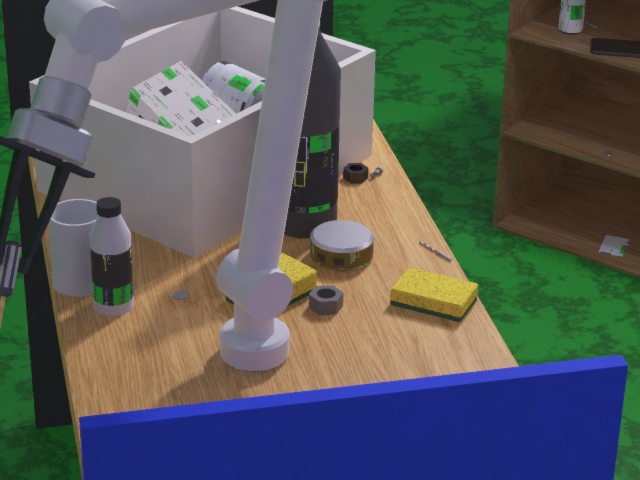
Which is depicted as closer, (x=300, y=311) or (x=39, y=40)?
(x=300, y=311)

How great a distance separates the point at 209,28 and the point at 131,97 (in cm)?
29.0

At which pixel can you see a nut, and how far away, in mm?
(355, 173), 2448 mm

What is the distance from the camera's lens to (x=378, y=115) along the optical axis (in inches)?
173.72

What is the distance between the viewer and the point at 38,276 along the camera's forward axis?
3024 mm

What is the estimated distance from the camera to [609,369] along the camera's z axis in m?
1.725

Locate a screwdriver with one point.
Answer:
(8, 272)

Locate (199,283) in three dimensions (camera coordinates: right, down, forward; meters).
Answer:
(-0.157, 0.057, 2.202)

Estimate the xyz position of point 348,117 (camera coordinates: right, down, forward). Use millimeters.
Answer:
(41, -178, 2453)

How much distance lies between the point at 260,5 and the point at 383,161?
0.487 m

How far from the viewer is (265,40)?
2.564 meters

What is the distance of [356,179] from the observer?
245.3 cm

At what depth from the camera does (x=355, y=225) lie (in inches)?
89.48

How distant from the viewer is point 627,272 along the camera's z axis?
12.208 ft

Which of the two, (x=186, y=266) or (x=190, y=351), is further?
(x=186, y=266)

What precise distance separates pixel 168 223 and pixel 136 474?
660 mm

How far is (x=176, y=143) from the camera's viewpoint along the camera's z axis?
2.195 m

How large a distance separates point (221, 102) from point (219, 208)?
17.4 centimetres

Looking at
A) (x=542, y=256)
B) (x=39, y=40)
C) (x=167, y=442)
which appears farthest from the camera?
(x=542, y=256)
